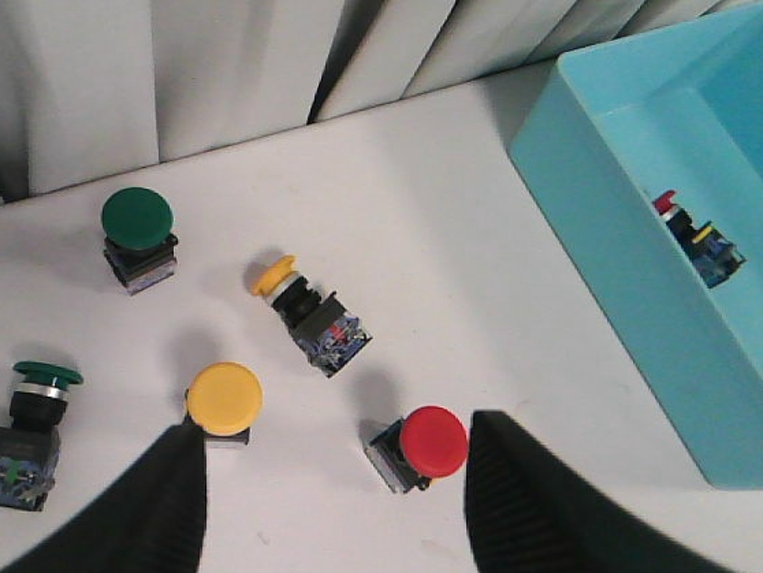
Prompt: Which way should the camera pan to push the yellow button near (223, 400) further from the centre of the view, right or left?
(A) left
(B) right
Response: (B) right

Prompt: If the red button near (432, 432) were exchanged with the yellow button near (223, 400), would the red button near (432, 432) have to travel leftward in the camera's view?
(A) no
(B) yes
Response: (B) yes

